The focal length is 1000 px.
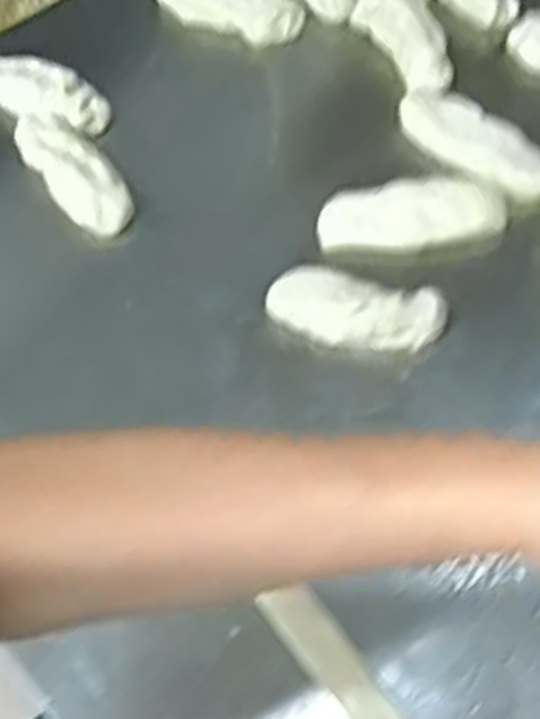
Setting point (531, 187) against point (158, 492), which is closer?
point (158, 492)

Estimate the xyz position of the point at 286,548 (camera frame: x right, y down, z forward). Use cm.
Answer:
(0.6, 6.4, 33.0)

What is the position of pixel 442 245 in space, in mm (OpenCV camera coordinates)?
(122, -78, 713)

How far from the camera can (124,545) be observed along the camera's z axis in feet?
1.088

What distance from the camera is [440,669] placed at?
0.590 metres

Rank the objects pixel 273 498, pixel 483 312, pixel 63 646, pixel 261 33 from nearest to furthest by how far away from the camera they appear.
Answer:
1. pixel 273 498
2. pixel 63 646
3. pixel 483 312
4. pixel 261 33

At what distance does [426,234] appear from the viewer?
0.711m

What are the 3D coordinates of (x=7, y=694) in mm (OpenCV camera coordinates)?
(-397, 509, 1478)

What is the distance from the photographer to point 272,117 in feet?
3.959

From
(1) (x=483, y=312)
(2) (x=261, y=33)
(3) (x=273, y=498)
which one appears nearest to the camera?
(3) (x=273, y=498)

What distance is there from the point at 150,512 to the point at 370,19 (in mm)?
598

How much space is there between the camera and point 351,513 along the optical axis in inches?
12.74

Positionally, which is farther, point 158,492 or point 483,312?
point 483,312

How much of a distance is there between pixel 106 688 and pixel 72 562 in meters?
0.279

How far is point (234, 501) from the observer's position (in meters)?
0.331

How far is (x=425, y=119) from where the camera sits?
764 millimetres

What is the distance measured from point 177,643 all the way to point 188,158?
2.553 ft

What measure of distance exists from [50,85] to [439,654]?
19.76 inches

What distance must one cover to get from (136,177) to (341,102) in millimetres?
261

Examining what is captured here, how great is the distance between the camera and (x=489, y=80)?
80.8 cm

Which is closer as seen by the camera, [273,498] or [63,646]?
[273,498]

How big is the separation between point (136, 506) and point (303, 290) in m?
0.371

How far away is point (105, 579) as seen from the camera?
0.338 metres
